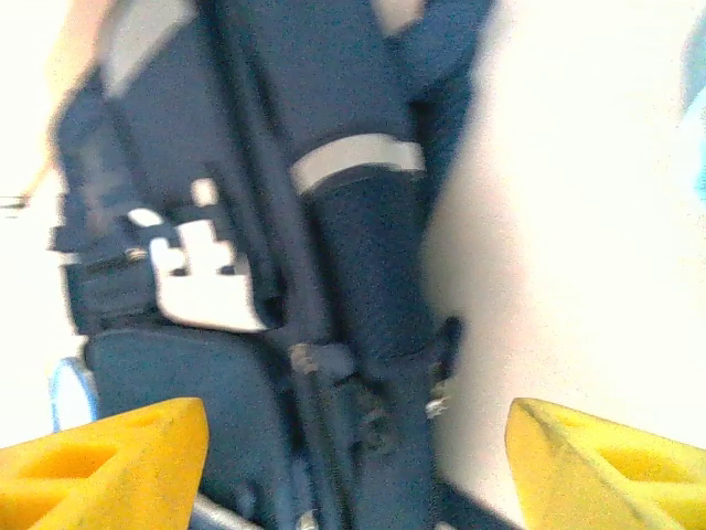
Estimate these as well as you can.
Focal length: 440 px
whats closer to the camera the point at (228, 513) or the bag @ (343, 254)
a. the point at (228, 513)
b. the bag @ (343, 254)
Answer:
b
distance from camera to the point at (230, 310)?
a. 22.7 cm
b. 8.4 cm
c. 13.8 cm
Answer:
a
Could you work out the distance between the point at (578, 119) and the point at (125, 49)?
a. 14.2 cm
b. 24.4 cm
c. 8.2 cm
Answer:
b
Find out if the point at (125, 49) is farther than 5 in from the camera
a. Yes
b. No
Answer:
a
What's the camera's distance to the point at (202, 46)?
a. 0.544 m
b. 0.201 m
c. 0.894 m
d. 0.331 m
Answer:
b
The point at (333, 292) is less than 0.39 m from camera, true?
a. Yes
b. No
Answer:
a
